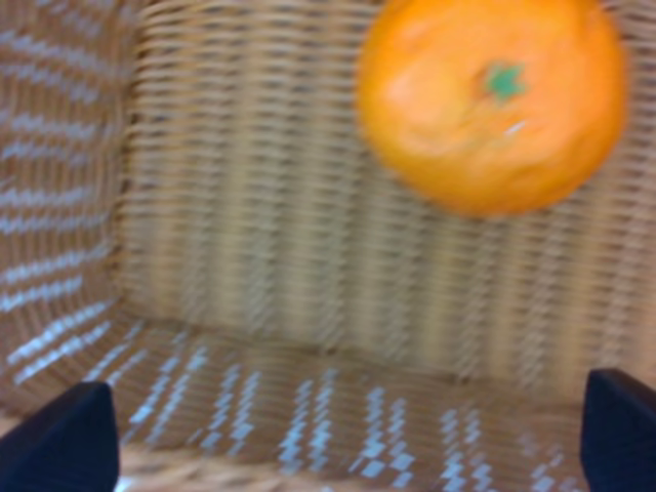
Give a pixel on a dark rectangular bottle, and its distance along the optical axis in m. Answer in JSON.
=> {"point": null, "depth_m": null}
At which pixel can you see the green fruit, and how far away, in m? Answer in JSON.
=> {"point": null, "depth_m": null}
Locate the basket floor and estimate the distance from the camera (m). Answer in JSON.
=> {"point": [257, 204], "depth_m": 0.22}
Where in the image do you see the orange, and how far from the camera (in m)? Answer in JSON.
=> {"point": [493, 101], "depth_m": 0.15}
